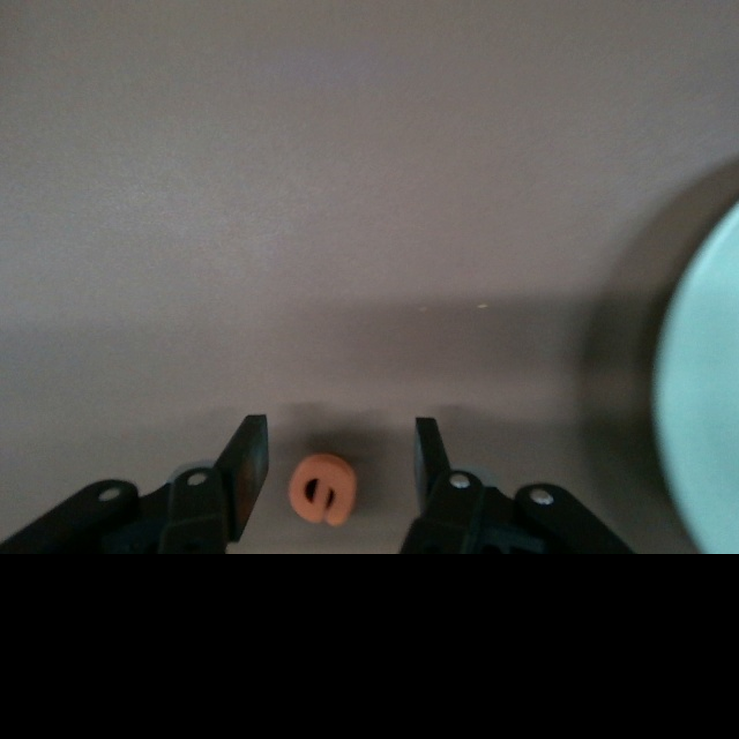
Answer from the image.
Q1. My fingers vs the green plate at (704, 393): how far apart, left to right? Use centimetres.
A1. right 13.8 centimetres

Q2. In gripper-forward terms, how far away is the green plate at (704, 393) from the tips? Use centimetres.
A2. 0.6 centimetres

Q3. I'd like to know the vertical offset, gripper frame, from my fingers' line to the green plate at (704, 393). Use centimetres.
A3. up 1.5 centimetres

